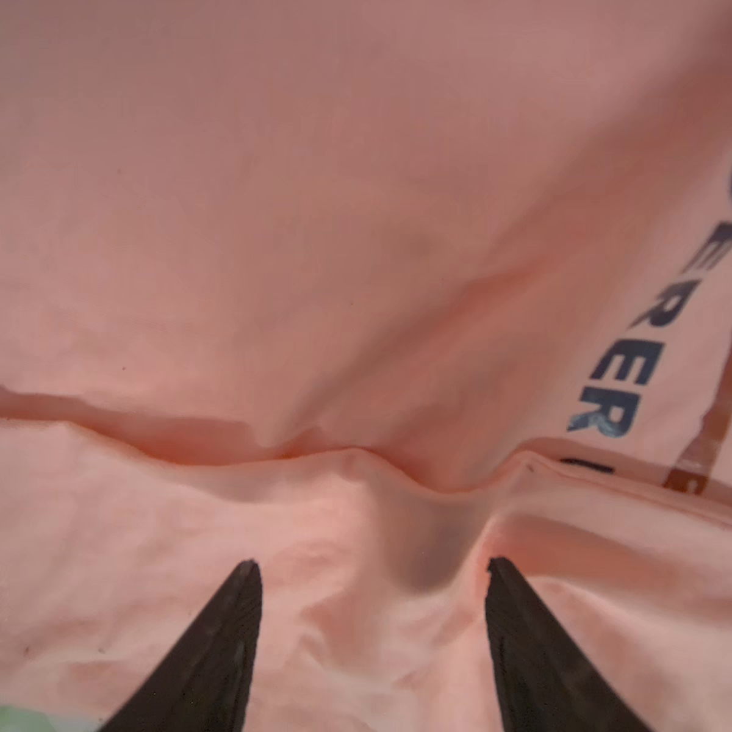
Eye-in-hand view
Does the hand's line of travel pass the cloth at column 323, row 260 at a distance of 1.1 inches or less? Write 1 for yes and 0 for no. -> 0
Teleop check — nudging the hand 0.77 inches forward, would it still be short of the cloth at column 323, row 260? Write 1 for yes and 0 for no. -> 1
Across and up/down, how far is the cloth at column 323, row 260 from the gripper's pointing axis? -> left 0.5 inches, up 2.4 inches
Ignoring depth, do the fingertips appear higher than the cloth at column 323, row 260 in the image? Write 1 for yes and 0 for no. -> 0
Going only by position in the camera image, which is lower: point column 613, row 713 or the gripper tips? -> point column 613, row 713
